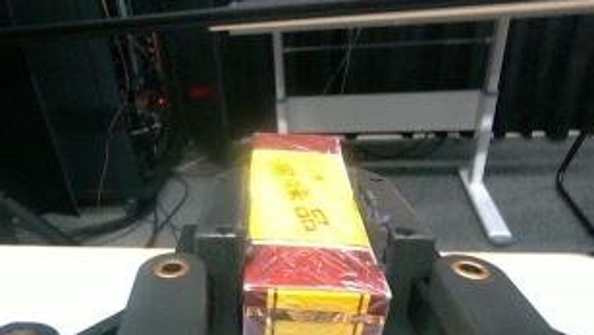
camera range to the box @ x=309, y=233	0.078 metres
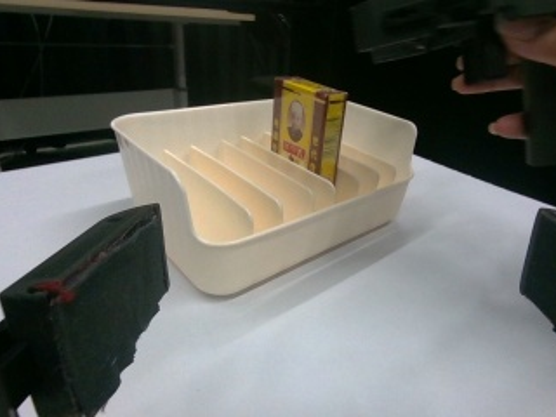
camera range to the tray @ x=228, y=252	0.231 metres
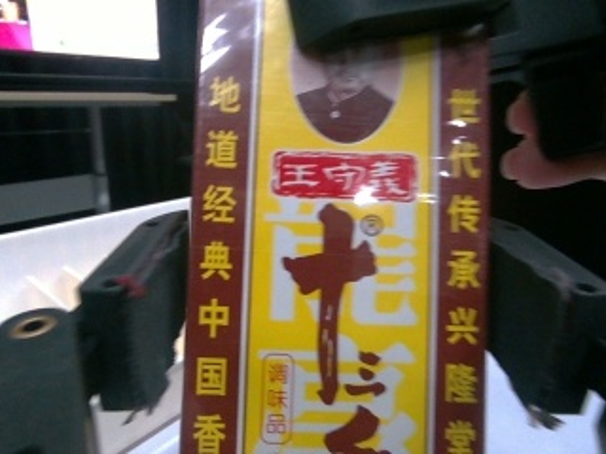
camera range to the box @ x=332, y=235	0.078 metres
